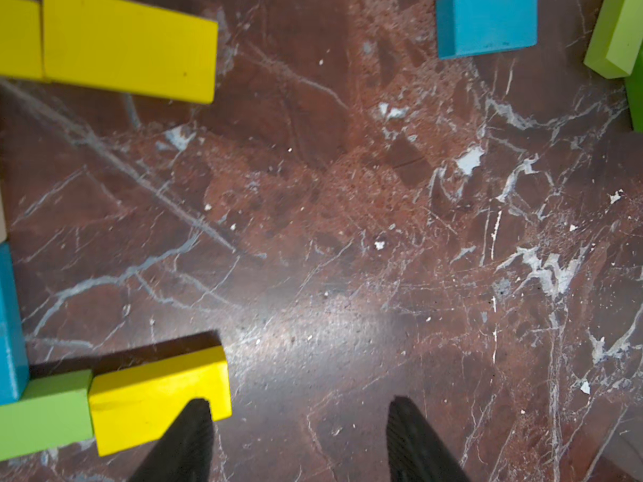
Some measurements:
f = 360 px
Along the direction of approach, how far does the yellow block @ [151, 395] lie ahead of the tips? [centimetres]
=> 4.9
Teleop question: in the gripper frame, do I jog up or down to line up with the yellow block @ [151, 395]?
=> down
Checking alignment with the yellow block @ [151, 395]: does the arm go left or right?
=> left
